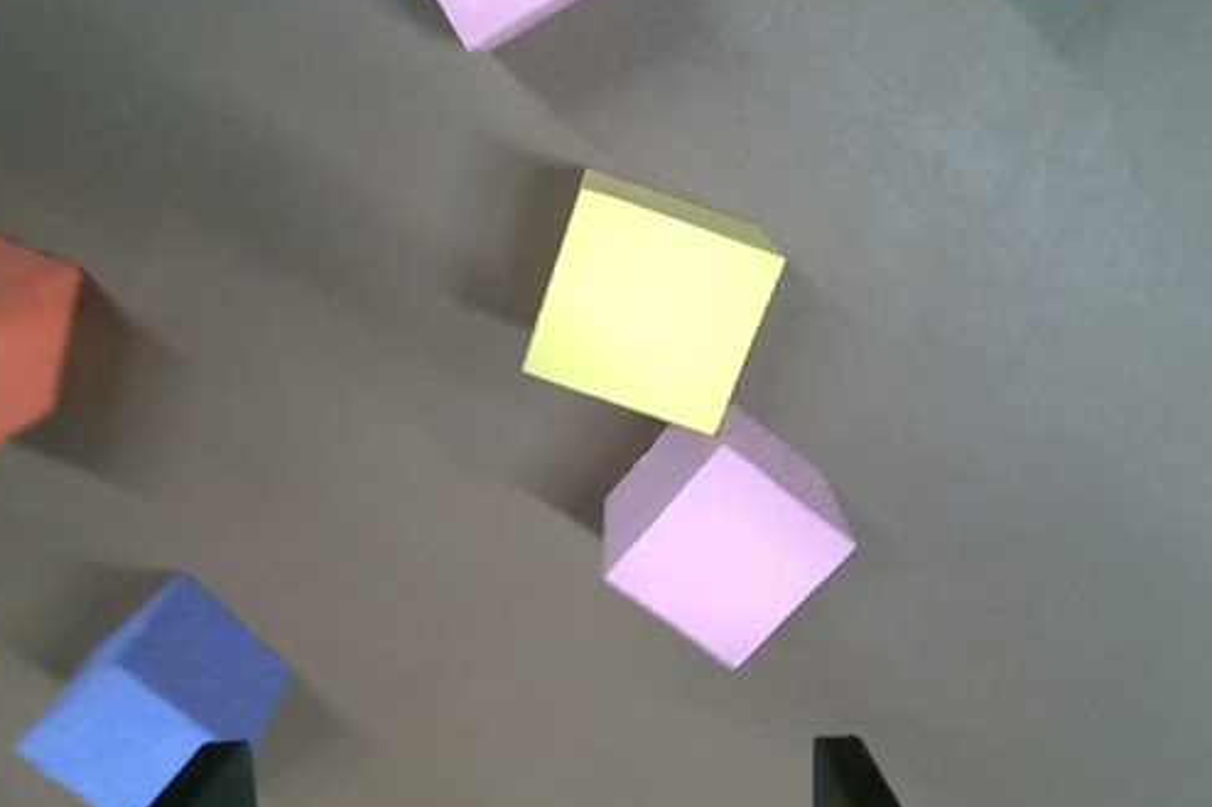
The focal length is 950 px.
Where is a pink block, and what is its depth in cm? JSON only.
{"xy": [727, 528], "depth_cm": 31.0}
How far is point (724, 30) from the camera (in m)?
0.315
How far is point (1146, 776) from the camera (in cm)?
41.9
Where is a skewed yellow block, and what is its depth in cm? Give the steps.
Location: (661, 283)
Edge pixels: (555, 271), (753, 337)
Size in pixels = √((753 - 555)² + (337 - 271)²) = 209 px
Actual size ≈ 6.3 cm
Depth = focal length × actual size / size in pixels = 950 × 6.3 / 209 = 28.6 cm
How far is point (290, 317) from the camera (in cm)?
35.0
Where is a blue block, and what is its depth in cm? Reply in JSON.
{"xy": [182, 680], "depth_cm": 34.8}
